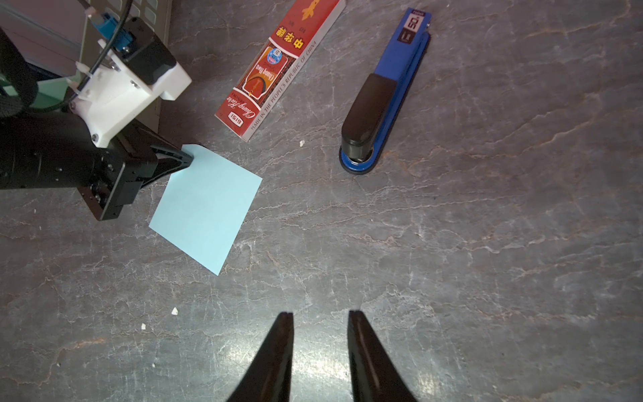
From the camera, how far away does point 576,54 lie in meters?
0.210

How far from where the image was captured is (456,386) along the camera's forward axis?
0.201m

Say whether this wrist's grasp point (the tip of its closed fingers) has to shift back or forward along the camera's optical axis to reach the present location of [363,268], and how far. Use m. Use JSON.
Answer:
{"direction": "forward", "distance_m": 0.135}

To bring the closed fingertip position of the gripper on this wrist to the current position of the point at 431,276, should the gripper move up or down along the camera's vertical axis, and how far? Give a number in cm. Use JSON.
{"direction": "down", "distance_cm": 2.1}

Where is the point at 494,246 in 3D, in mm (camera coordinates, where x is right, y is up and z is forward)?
(163, -43, 207)

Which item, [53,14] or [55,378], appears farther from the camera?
[55,378]

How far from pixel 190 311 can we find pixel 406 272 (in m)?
0.250

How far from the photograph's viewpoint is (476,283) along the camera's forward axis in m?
0.207

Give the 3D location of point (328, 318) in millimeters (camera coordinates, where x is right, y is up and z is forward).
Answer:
(11, -116, 232)

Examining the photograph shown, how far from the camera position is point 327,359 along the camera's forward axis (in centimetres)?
22.7

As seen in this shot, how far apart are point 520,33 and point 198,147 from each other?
37.4 cm

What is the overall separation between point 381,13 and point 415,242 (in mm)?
242

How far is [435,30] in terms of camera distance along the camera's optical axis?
24.1cm

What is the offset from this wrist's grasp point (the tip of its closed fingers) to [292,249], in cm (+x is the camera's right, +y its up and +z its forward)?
(-2.8, -0.4, 15.4)

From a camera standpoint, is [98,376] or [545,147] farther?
[98,376]

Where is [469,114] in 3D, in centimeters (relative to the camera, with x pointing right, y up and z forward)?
(15.1, 7.7, 22.5)

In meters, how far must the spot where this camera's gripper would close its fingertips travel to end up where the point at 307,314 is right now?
0.156

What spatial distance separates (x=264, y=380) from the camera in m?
0.064

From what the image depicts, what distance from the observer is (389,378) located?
6.2 cm

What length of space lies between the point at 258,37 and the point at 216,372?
0.379 m

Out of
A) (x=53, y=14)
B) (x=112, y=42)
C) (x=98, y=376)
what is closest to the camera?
(x=112, y=42)

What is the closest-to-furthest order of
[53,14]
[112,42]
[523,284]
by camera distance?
[112,42]
[523,284]
[53,14]

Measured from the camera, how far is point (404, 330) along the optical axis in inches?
8.48

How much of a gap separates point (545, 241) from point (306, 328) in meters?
0.234

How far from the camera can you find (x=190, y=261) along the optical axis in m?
0.276

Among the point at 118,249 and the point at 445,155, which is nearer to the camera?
the point at 445,155

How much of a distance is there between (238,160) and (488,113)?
27.2 centimetres
